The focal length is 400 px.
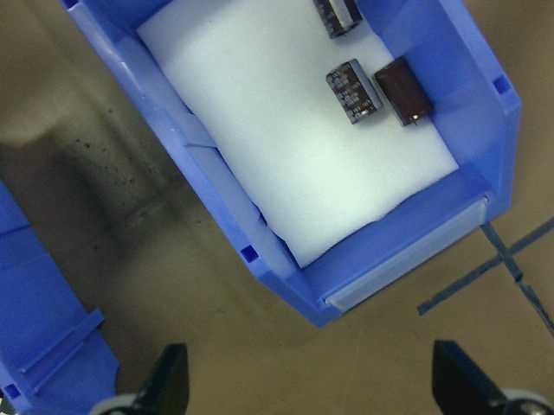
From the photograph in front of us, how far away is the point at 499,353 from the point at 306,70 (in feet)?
1.14

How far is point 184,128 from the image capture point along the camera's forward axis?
0.27 m

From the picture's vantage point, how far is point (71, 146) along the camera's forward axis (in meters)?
0.39

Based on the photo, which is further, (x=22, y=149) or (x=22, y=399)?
(x=22, y=149)

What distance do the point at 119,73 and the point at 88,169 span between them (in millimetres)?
174

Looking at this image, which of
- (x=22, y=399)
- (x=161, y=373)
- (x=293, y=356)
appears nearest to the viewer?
(x=161, y=373)

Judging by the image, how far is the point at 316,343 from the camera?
412 millimetres

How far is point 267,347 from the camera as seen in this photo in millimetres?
412

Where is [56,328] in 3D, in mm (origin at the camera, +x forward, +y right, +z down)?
(342, -192, 105)

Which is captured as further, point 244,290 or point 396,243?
point 244,290

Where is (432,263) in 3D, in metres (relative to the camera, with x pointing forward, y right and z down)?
(0.401, 0.152, 0.057)

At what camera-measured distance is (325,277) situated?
1.168 ft

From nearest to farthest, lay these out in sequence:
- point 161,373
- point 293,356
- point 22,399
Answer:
point 161,373, point 22,399, point 293,356

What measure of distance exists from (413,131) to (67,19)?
334mm

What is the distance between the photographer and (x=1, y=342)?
27.8 centimetres

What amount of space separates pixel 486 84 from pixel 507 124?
3.0 centimetres

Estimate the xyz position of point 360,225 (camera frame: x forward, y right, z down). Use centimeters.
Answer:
(37.9, 7.6, 1.7)

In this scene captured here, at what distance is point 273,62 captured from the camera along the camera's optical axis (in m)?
0.35

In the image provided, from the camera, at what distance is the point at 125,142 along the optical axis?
38.4cm

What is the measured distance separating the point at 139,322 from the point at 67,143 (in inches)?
7.51

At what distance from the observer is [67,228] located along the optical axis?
39.5 centimetres

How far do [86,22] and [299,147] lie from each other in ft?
0.65

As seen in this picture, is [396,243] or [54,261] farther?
[54,261]
